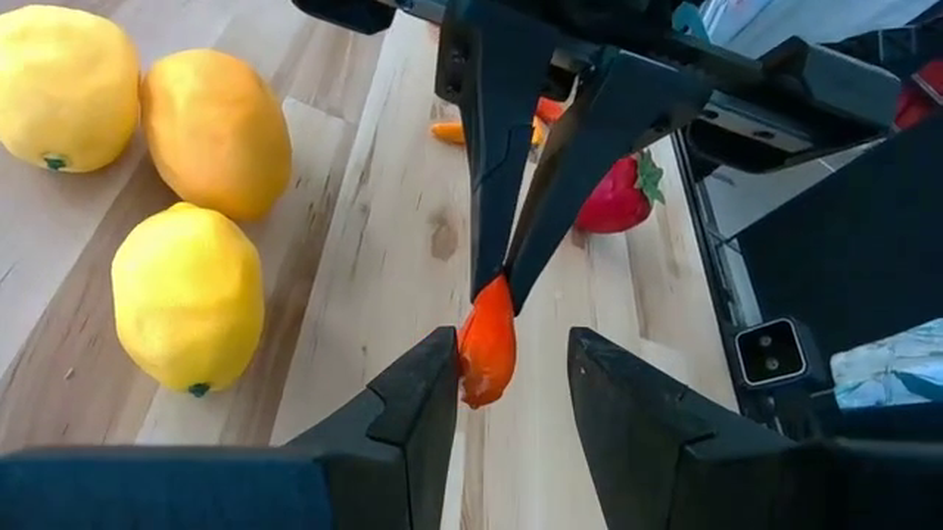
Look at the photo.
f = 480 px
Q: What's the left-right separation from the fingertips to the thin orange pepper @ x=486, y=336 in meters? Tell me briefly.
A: Maybe 0.007 metres left.
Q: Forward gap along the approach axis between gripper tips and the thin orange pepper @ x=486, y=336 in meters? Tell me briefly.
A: About 0.006 metres.
